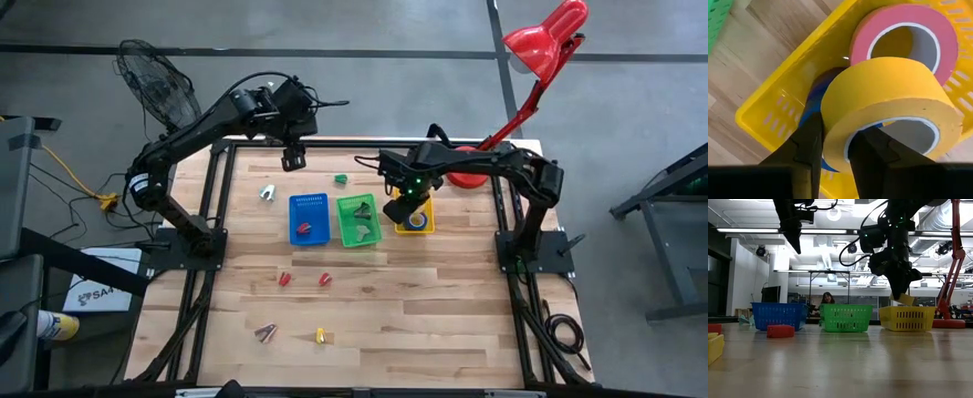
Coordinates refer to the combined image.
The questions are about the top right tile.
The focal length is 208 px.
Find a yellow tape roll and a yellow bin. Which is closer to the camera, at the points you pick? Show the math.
Yellow tape roll: pixel (889, 107), depth ≈ 7.8 cm
Yellow bin: pixel (768, 112), depth ≈ 15.9 cm
Comparison: 7.8 < 15.9
Closer: yellow tape roll
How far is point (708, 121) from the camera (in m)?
0.21
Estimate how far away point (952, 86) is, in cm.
15.6
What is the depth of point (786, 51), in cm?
17.8
